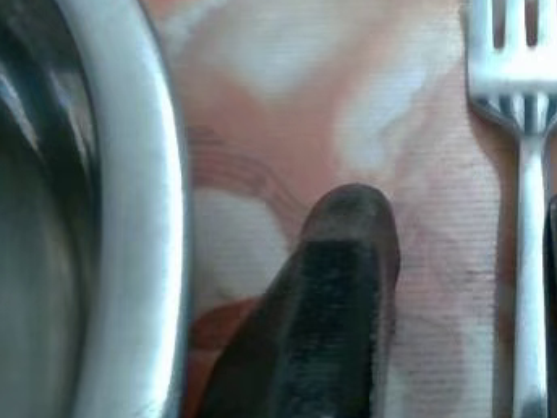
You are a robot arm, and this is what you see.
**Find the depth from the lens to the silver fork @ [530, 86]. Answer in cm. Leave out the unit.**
11.3

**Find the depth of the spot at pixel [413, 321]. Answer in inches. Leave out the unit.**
4.0

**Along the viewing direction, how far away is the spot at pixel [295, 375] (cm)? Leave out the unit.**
6.2

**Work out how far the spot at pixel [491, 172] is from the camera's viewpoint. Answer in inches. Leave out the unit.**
4.3

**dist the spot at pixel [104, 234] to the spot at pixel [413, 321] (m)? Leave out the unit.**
0.052

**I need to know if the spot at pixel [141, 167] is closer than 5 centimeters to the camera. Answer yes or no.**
no

